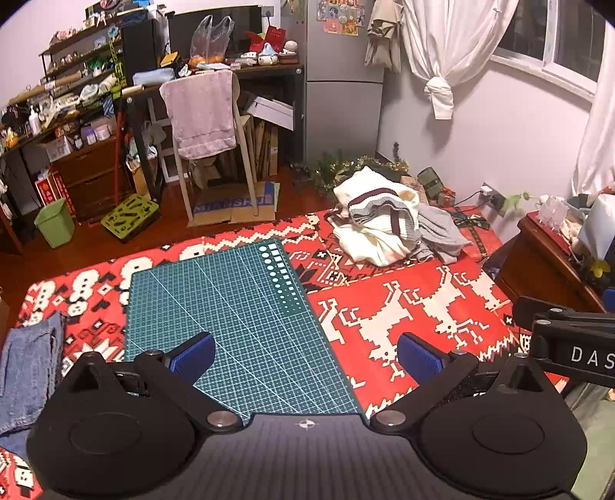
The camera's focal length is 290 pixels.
Operator: Quick one: depth of point (253, 280)?
Robot: Roughly 46 centimeters.
Operator: depth of point (75, 160)
Robot: Roughly 121 centimeters.
Operator: Which is further into the scene, point (122, 319) or point (174, 197)?
Robot: Point (174, 197).
Operator: Estimate the distance from the camera to point (273, 187).
Robot: Roughly 163 centimeters.
